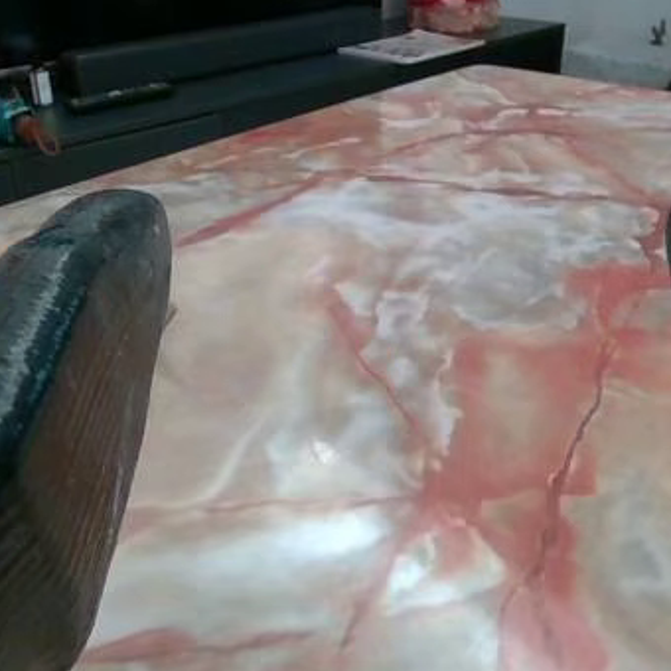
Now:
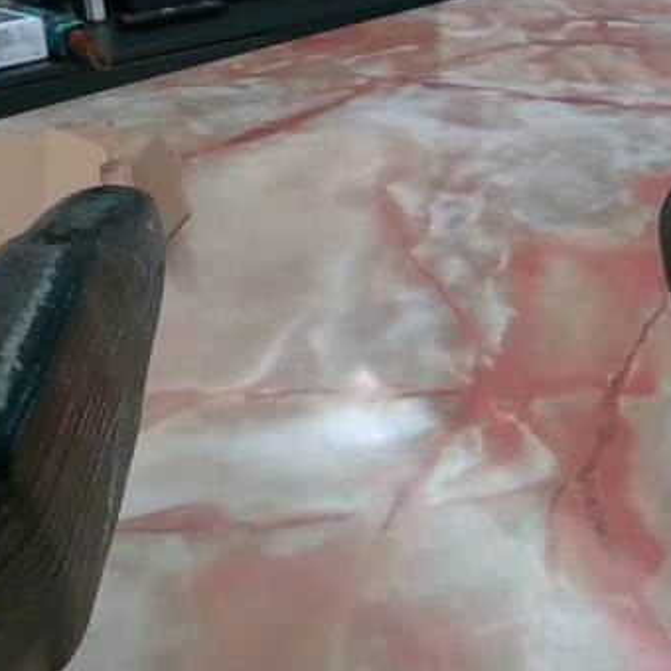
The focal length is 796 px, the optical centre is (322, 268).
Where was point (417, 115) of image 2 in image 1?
[361, 210]
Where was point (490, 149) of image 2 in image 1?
[432, 243]
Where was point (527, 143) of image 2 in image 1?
[467, 236]
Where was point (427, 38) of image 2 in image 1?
[368, 129]
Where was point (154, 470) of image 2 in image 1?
[119, 595]
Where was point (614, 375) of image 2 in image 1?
[555, 475]
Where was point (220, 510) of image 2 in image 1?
[184, 633]
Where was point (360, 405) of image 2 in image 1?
[316, 515]
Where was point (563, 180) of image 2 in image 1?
[501, 275]
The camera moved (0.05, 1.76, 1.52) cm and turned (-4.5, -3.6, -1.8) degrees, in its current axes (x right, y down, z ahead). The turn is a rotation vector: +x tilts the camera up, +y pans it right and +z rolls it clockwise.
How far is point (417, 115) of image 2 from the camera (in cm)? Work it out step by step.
Match in image 1: (361, 210)
Lens distortion: small
Corrected for the turn = (361, 210) rotated by (4.5, 3.6, 1.8) degrees = (415, 148)
Shift in y = 148 − 115 = 33 px
Pixels from centre = 148 − 268 = -120 px
Depth = (focal length × move down − pixels from centre × move ahead) / shift = (796 × 1.76 − (-120) × 1.52) / 33 = (1400.96 − (-182.4)) / 33 = 1583.36 / 33 = 48.0 cm
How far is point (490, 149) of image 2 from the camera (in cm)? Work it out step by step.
Match in image 1: (432, 243)
Lens distortion: small
Corrected for the turn = (432, 243) rotated by (4.5, 3.6, 1.8) degrees = (486, 184)
Shift in y = 184 − 149 = 35 px
Pixels from centre = 184 − 268 = -84 px
Depth = (focal length × move down − pixels from centre × move ahead) / shift = (796 × 1.76 − (-84) × 1.52) / 35 = (1400.96 − (-127.68)) / 35 = 1528.64 / 35 = 43.7 cm
